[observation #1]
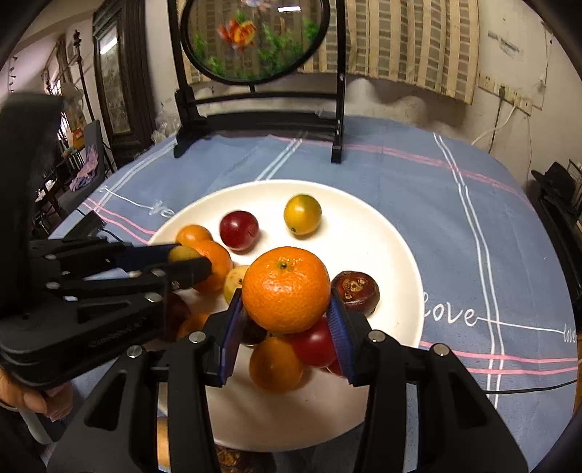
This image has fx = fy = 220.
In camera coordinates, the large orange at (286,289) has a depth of 3.8 inches.
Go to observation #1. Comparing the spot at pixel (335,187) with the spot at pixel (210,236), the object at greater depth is the spot at pixel (335,187).
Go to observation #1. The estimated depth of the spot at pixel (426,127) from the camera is 30.9 inches.
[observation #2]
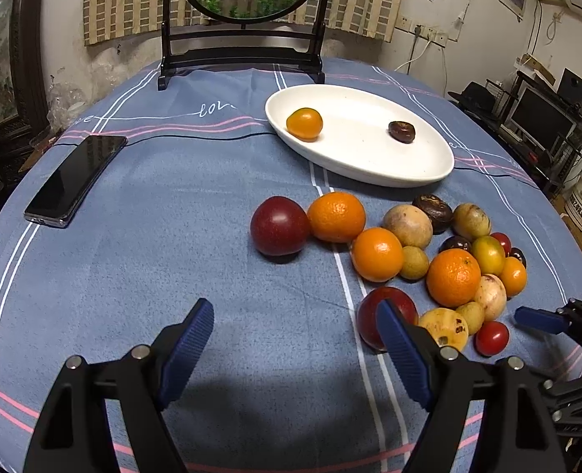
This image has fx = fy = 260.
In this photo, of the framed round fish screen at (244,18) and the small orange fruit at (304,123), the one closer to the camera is the small orange fruit.
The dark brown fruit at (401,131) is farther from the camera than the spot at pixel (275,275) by 5.6 inches.
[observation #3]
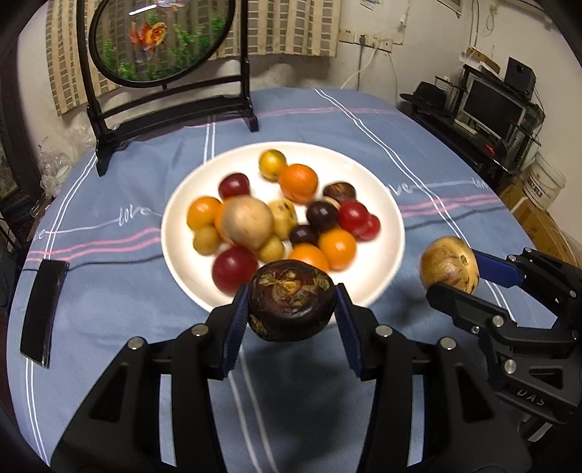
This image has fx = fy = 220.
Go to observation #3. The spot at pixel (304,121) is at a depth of 16.8 inches.
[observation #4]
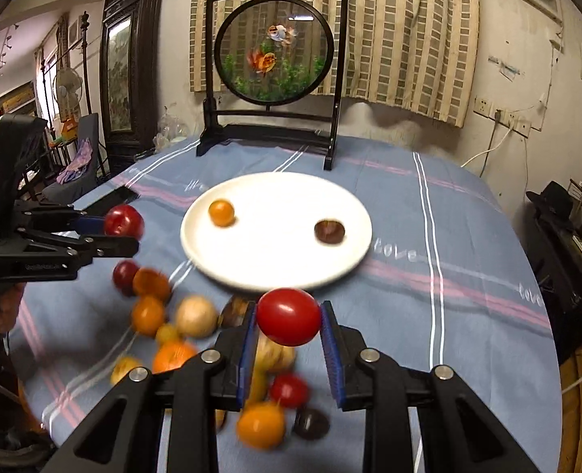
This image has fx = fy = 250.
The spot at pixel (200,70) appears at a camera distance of 44.5 inches.
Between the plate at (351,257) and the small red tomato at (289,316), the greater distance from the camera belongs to the plate.
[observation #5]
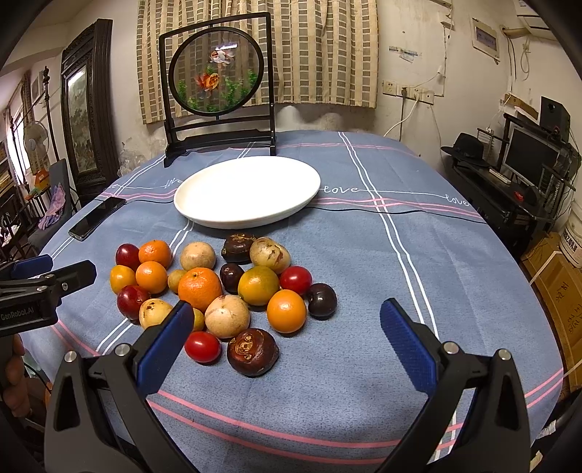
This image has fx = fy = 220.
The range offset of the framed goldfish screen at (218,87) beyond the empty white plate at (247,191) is 5.3 inches.
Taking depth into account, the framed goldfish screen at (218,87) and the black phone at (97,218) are 19.4 inches apart.
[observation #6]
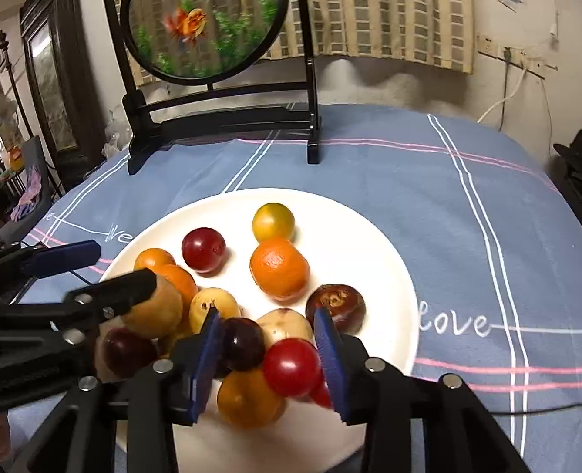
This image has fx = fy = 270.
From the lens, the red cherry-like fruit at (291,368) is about 4.8 inches away.
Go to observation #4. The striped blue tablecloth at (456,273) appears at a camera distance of 11.2 inches.
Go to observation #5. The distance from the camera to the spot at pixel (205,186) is 16.5 inches.
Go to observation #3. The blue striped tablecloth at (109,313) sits 6.5 inches from the camera.
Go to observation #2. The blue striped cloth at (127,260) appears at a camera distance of 6.5 inches.
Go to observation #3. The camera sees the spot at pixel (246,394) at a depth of 5.5 inches.
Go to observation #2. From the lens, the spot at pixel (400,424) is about 4.2 inches away.
